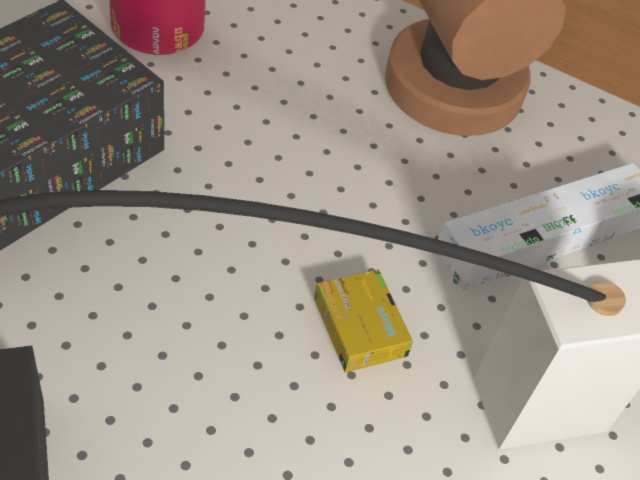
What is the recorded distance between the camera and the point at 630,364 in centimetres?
63.8

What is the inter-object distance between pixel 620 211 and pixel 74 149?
1.477ft

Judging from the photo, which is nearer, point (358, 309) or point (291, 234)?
point (358, 309)

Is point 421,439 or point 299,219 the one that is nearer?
point 299,219

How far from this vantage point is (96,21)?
0.938 meters

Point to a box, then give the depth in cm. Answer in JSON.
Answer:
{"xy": [547, 223], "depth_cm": 80.0}

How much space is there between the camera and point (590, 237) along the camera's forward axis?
82.4 cm

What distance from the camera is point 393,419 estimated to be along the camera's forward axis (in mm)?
711

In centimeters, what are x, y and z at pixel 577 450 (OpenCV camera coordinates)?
(18.9, 15.5, 71.4)

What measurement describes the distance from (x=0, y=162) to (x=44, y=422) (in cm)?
19.2

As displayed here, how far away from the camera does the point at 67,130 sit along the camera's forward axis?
73.5 centimetres

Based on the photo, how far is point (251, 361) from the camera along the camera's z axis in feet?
2.384

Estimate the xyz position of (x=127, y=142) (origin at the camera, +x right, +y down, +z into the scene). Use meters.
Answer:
(-0.158, -0.080, 0.797)

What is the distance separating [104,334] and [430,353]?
0.248 metres

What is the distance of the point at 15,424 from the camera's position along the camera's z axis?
588mm

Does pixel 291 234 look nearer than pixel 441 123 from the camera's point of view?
Yes

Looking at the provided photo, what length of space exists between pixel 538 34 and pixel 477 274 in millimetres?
219

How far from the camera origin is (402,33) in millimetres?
929
